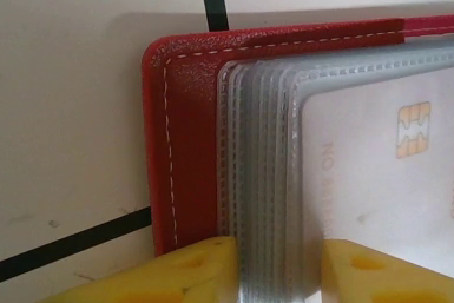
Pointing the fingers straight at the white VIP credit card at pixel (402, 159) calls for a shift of 25 mm to the right and 17 mm up.
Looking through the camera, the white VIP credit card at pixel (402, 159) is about 95 mm away.
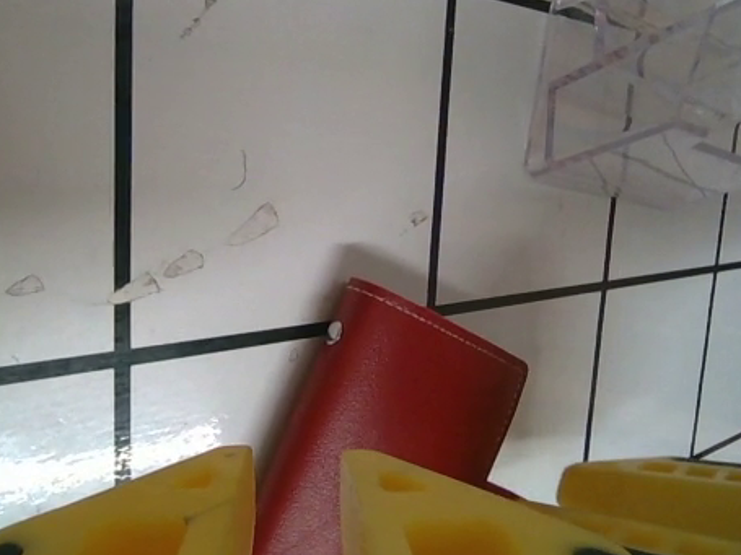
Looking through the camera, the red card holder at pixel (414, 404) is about 177 mm away.
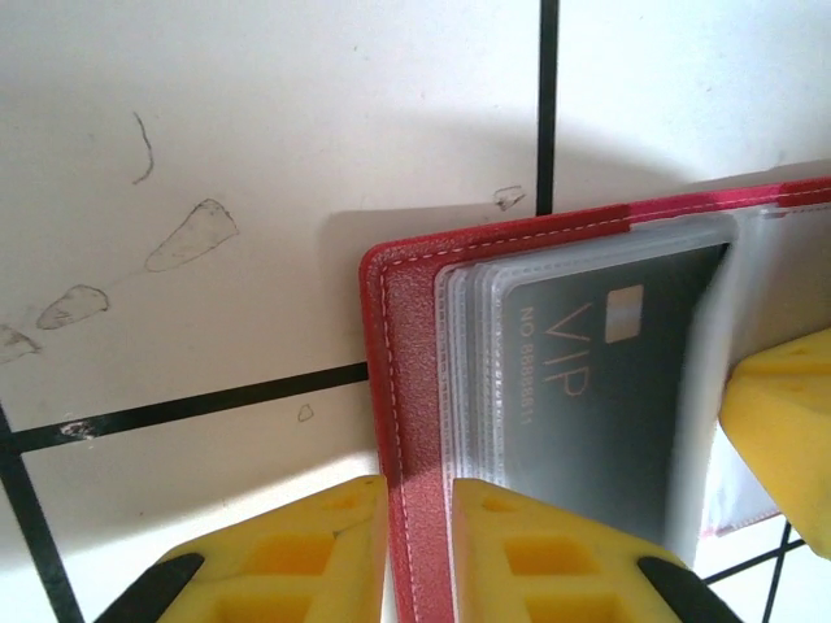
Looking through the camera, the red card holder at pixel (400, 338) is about 94 mm away.
